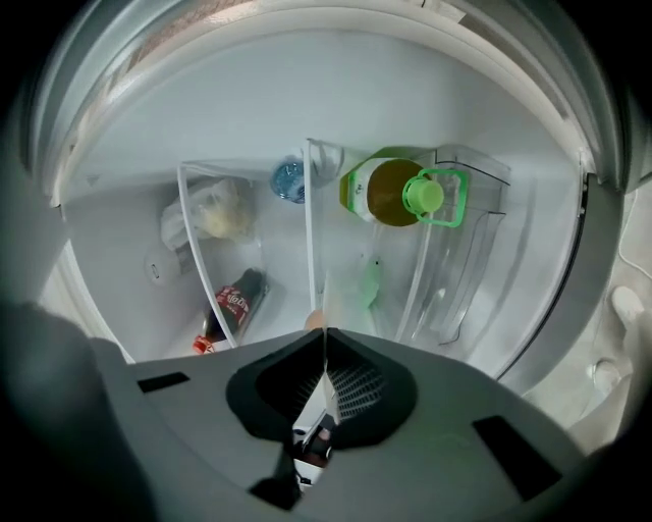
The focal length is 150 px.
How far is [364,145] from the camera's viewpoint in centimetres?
17.8

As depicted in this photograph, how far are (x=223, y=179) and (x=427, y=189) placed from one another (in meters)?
0.369

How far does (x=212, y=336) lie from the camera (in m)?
0.278

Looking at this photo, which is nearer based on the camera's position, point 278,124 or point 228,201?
point 278,124

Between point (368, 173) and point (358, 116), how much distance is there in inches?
2.66

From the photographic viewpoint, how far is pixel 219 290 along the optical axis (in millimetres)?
373

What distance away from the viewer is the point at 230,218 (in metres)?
0.317

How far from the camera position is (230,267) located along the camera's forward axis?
0.530 m

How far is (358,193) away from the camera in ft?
0.663

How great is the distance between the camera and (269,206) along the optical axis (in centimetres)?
45.4

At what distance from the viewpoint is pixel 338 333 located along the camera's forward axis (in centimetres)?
9.9

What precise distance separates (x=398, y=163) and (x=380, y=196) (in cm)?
4.5

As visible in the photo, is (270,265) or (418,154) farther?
(270,265)

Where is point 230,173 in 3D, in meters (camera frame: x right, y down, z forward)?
(-0.211, -0.185, 0.278)

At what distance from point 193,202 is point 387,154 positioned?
1.292 ft

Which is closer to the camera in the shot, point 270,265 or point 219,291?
point 219,291

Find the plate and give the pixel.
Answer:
(326, 305)

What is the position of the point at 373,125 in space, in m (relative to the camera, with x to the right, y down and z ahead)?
(0.048, -0.139, 0.128)
